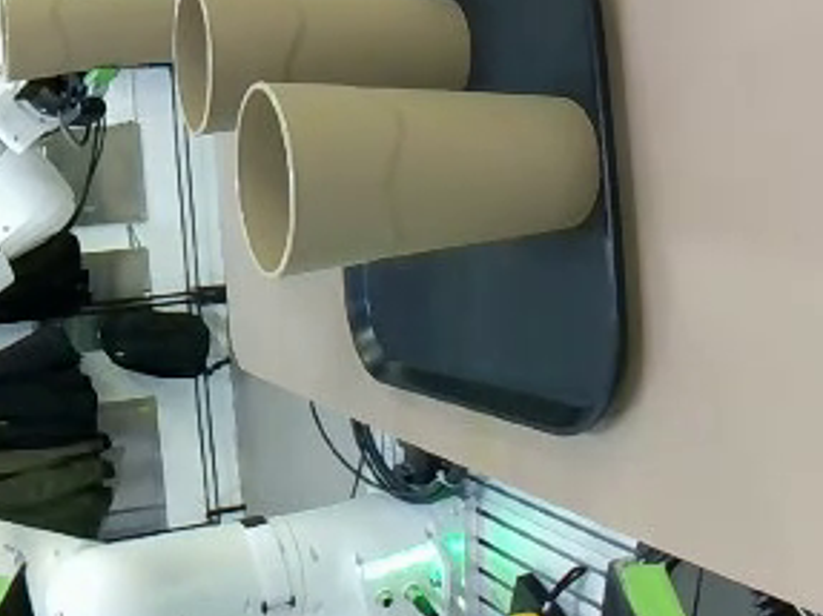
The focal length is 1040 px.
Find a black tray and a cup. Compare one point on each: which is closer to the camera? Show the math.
Black tray: pixel (506, 328), depth ≈ 58.5 cm
Cup: pixel (354, 176), depth ≈ 42.8 cm
Compare the depths: 42.8 < 58.5
Answer: cup
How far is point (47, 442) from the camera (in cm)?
393.6
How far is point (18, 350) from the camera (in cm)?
397.9
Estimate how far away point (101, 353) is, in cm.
424.8
